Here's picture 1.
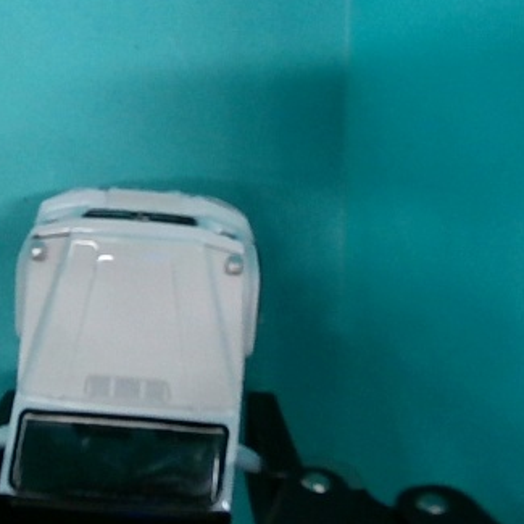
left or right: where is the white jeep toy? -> left
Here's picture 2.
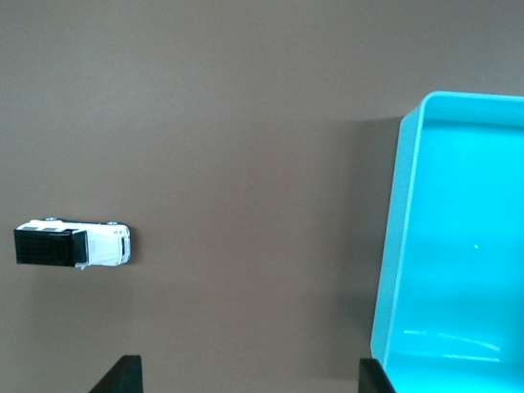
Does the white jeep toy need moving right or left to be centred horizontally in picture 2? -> right
